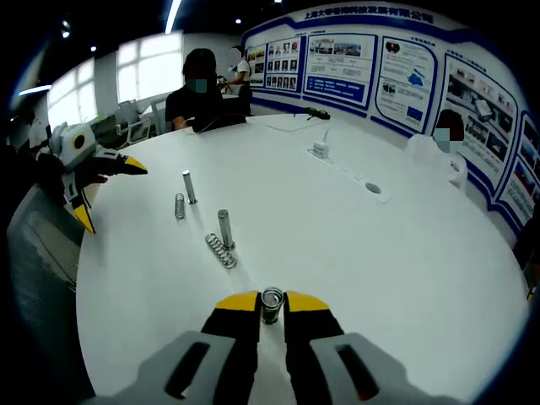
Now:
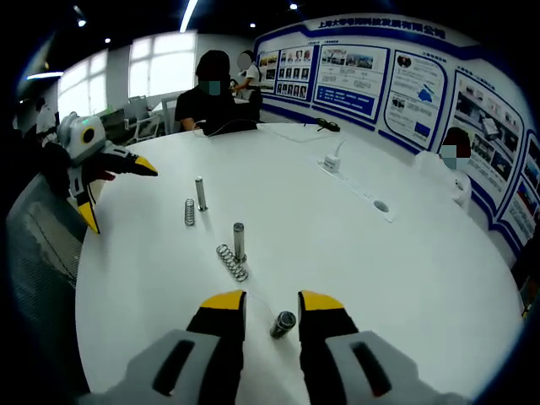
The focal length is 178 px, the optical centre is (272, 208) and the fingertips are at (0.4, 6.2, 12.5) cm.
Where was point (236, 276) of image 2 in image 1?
[225, 263]
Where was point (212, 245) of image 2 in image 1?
[201, 235]
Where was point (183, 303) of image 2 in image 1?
[182, 300]
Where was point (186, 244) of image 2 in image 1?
[179, 238]
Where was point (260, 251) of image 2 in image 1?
[249, 240]
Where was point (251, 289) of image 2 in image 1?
[239, 275]
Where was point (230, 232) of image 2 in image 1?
[216, 220]
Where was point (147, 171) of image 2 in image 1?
[137, 170]
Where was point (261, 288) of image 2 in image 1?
[250, 272]
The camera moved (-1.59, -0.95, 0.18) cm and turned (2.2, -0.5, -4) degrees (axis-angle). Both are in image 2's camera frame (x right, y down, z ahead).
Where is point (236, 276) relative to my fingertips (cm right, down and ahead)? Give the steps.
Same point in image 1: (225, 263)
Lens distortion: too large to triangulate
Depth by eye: about 19.1 cm
Right of the camera: about -4.2 cm
Down from the camera: about 7.8 cm
Offset = (right, down, depth) - fingertips = (-4.2, 7.8, 19.1) - (0.4, 6.2, 12.5) = (-4.6, 1.6, 6.6) cm
Between the fingers? no
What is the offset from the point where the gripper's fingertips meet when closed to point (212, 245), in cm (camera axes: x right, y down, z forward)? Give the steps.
Same point in image 1: (201, 235)
Lens distortion: too large to triangulate
Depth by eye: about 22.6 cm
Right of the camera: about -8.1 cm
Down from the camera: about 4.9 cm
Offset = (right, down, depth) - fingertips = (-8.1, 4.9, 22.6) - (0.4, 6.2, 12.5) = (-8.5, -1.3, 10.1) cm
Between the fingers? no
